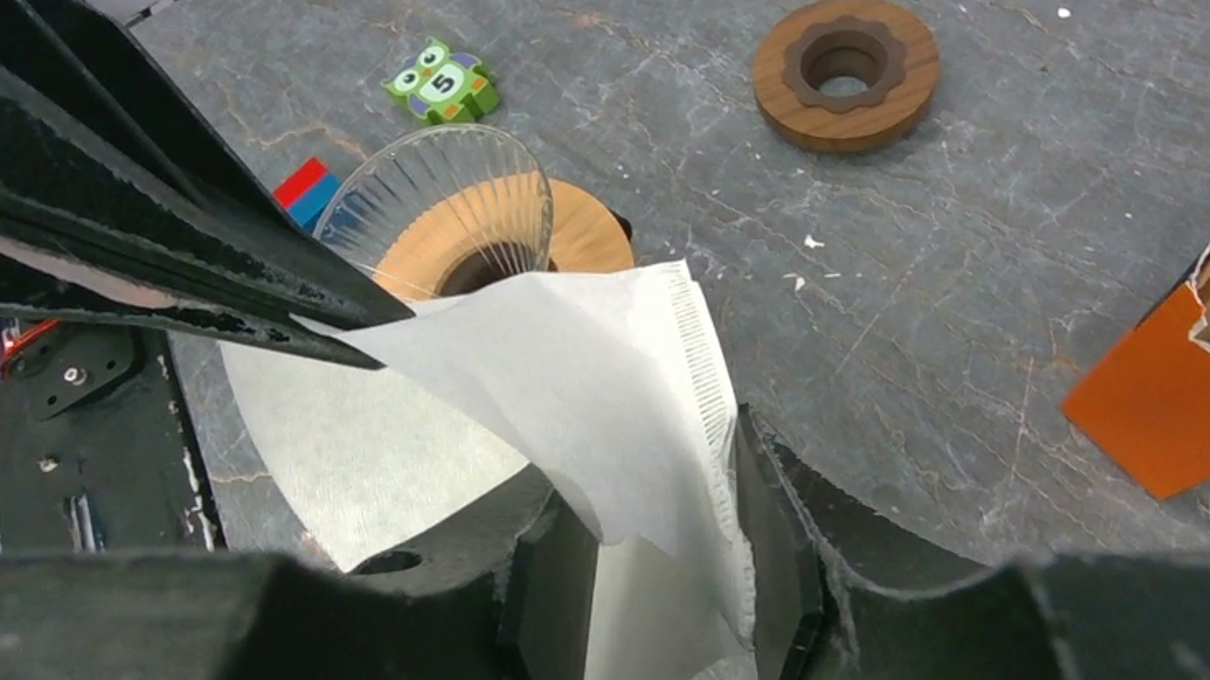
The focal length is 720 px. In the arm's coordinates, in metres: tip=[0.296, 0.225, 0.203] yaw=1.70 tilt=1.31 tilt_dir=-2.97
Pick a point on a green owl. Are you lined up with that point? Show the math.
Green owl: at (439, 86)
Going straight down, the gripper lands at: (669, 425)
Error right in the image ~ -0.182 m
Error up in the image ~ 0.290 m
Image right, in the arm's axes = (cos(yaw), sin(yaw)) = (cos(1.70), sin(1.70)) = (-0.129, 0.992)
Image up, in the arm's axes = (-sin(yaw), cos(yaw)) = (-0.992, -0.129)
Move = error right * image right + error up * image up = -0.182 * (-0.129, 0.992) + 0.290 * (-0.992, -0.129) = (-0.264, -0.218) m
Goal = tip + move = (0.296, 0.225) + (-0.264, -0.218) = (0.032, 0.007) m
Length of the move = sqrt((-0.264)**2 + (-0.218)**2) = 0.342 m
Lined up (within 0.02 m)? 0.342 >= 0.02, so no
